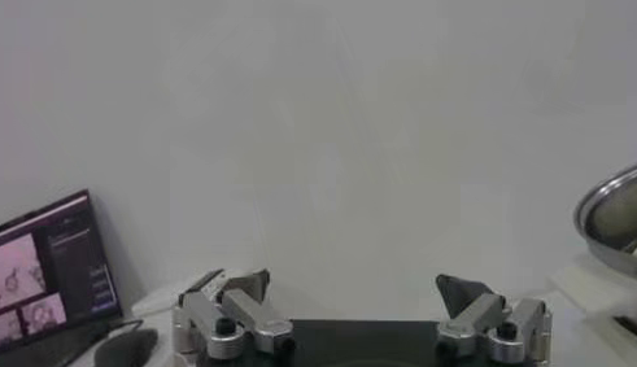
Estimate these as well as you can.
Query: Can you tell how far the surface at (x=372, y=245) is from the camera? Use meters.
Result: Approximately 0.737 m.
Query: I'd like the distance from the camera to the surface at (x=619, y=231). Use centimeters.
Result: Roughly 43.5 cm.
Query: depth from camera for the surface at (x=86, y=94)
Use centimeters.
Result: Roughly 82.4 cm from the viewpoint.
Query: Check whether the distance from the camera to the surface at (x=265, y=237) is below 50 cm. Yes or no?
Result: No.
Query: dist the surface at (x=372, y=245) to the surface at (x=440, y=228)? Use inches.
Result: They're about 4.6 in apart.
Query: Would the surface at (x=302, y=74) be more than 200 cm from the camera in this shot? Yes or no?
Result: No.
